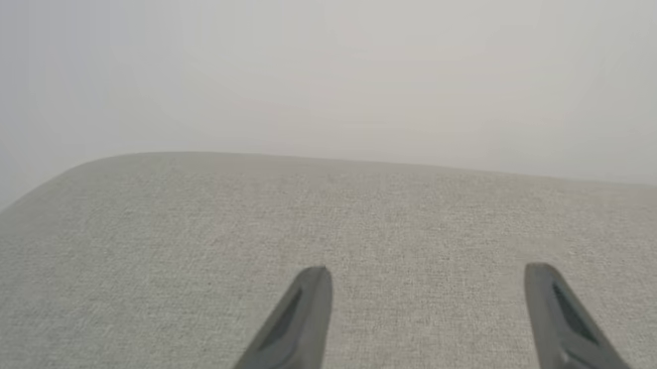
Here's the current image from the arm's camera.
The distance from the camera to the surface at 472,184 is 436 millimeters.
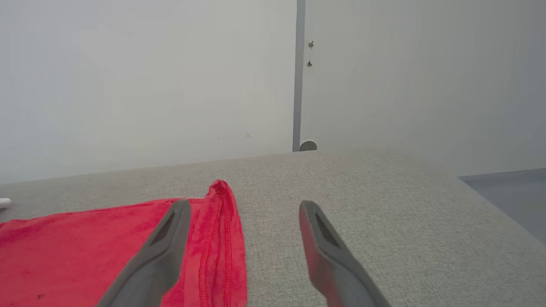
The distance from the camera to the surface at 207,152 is 600 millimeters.
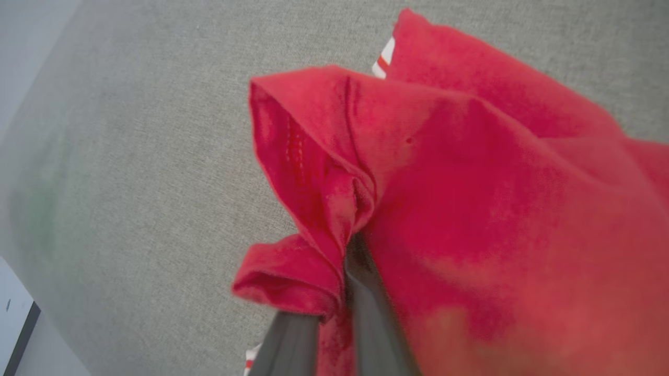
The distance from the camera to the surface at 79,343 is 175 millimeters.
